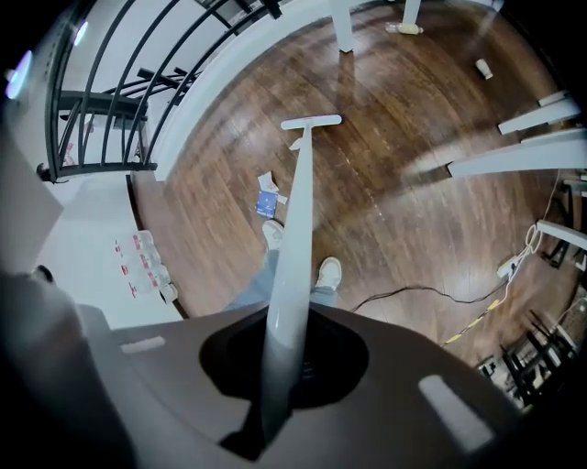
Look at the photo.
[INFO] true distance the blue packet at (267,204) to pixel (319,190): 26.2 centimetres
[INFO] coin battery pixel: no coin battery in view
